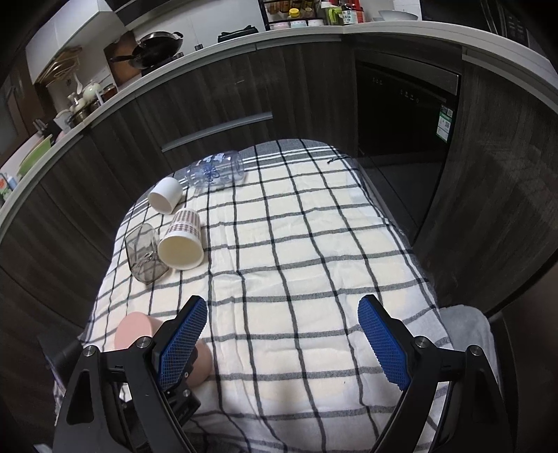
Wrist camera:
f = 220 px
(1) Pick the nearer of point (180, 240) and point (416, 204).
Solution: Point (180, 240).
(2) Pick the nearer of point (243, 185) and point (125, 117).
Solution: Point (243, 185).
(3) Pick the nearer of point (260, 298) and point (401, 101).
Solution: Point (260, 298).
